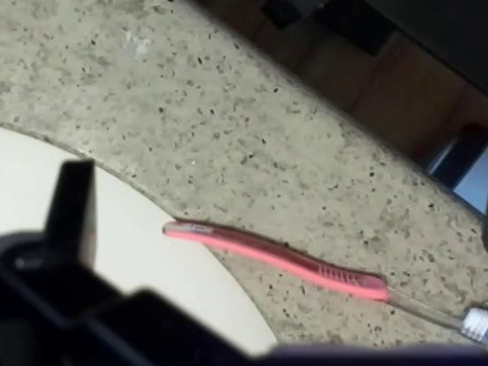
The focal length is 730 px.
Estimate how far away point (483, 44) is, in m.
0.448
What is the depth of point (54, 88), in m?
0.386
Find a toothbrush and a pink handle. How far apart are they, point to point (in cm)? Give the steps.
Toothbrush: at (483, 326), depth ≈ 40.0 cm
Pink handle: at (325, 274), depth ≈ 39.2 cm
Difference across the image ≈ 9.4 cm
Depth difference = 40.0 - 39.2 = 0.8 cm
Total distance = √(difference across the image² + depth difference²) = √(9.4² + 0.8²) = 9.4 cm
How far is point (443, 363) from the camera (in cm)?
9.5
